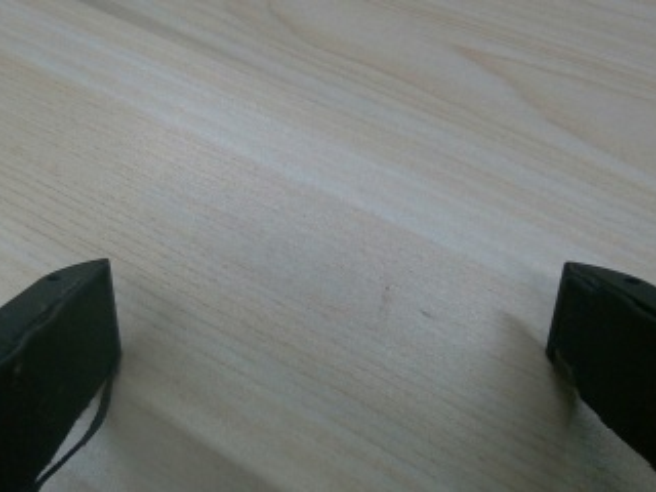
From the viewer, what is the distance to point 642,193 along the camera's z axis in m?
0.122

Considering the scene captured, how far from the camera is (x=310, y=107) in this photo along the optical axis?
0.130 meters

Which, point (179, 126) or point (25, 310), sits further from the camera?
point (179, 126)

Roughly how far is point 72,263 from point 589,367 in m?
0.112

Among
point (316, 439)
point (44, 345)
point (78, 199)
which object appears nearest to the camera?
point (44, 345)

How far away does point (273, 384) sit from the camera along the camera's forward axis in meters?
0.096

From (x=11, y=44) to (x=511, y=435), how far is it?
181 millimetres

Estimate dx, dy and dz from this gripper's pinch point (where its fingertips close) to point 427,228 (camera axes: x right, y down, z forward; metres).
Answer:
(0.025, -0.011, 0.002)

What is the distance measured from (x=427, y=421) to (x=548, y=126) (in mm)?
90

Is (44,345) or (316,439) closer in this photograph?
(44,345)

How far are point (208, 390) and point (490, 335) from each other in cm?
6.4

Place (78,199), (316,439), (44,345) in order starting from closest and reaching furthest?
(44,345)
(316,439)
(78,199)

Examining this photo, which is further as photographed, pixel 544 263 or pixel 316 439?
pixel 544 263

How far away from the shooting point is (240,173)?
0.118m

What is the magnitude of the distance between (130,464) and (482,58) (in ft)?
0.480

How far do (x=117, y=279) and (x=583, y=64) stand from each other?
150mm

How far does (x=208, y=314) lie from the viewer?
0.102m

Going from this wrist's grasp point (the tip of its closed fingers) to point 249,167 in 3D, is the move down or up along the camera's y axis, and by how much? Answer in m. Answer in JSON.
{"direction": "up", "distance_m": 0.028}

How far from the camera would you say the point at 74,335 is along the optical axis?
67 mm

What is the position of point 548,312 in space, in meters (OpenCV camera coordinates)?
(0.051, 0.015, 0.107)

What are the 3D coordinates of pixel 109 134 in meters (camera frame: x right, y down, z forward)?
(-0.062, -0.032, 0.122)

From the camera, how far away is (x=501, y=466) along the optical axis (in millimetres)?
92

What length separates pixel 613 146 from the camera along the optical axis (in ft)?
0.423

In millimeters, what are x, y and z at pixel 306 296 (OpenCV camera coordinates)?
(-5, 12, 105)

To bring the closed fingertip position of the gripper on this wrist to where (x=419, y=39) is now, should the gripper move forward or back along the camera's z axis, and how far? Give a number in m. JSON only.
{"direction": "forward", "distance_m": 0.032}

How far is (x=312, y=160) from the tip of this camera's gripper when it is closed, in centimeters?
3.1

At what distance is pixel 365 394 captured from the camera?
3.80 inches
